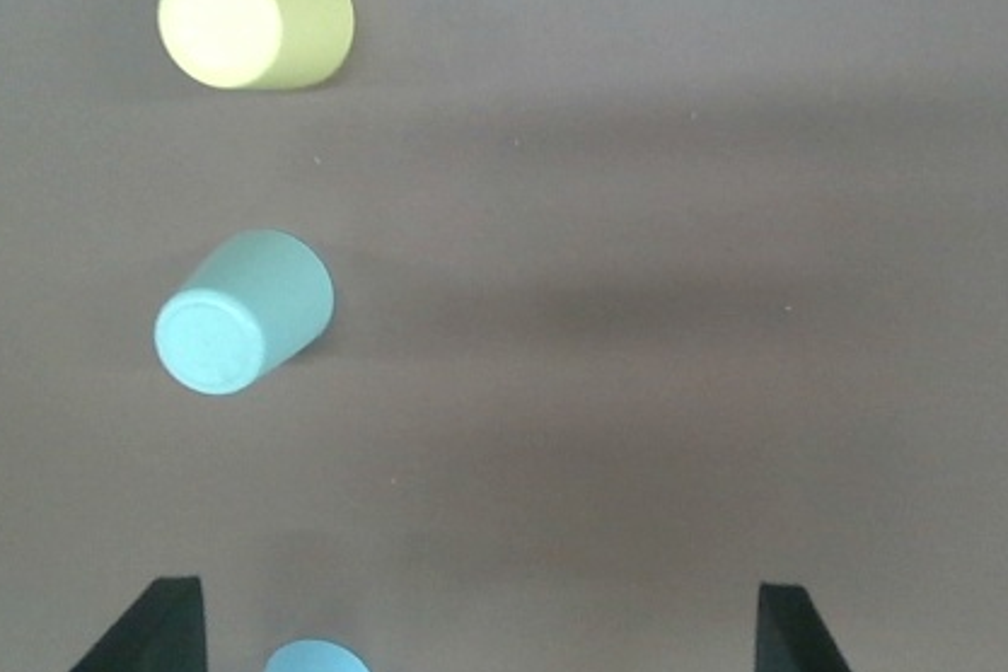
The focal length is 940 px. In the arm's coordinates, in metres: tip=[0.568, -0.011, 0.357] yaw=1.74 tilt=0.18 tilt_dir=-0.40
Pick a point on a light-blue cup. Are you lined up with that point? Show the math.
Light-blue cup: pixel (259, 298)
Where the gripper would land: (588, 203)
Offset right in the picture ≈ -0.162 m
Offset up in the picture ≈ -0.037 m
Picture right, in the arm's axes = (cos(yaw), sin(yaw)) = (cos(1.74), sin(1.74)) = (-0.168, 0.986)
Picture up, in the arm's axes = (-sin(yaw), cos(yaw)) = (-0.986, -0.168)
Move = offset right × picture right + offset up × picture up = -0.162 × (-0.168, 0.986) + (-0.037) × (-0.986, -0.168) = (0.064, -0.154) m
New position = tip + move = (0.568, -0.011) + (0.064, -0.154) = (0.632, -0.165) m
Distance to move = √(0.064² + (-0.154)²) = 0.167 m
Lined up (within 0.02 m)? 0.167 ≥ 0.02, so no
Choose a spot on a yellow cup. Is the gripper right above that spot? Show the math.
Yellow cup: pixel (252, 18)
Where the gripper would land: (588, 203)
Offset right in the picture ≈ -0.145 m
Offset up in the picture ≈ 0.099 m
Picture right, in the arm's axes = (cos(yaw), sin(yaw)) = (cos(1.74), sin(1.74)) = (-0.168, 0.986)
Picture up, in the arm's axes = (-sin(yaw), cos(yaw)) = (-0.986, -0.168)
Move = offset right × picture right + offset up × picture up = -0.145 × (-0.168, 0.986) + 0.099 × (-0.986, -0.168) = (-0.073, -0.160) m
New position = tip + move = (0.568, -0.011) + (-0.073, -0.160) = (0.495, -0.171) m
Distance to move = √((-0.073)² + (-0.160)²) = 0.176 m
Lined up (within 0.02 m)? 0.176 ≥ 0.02, so no
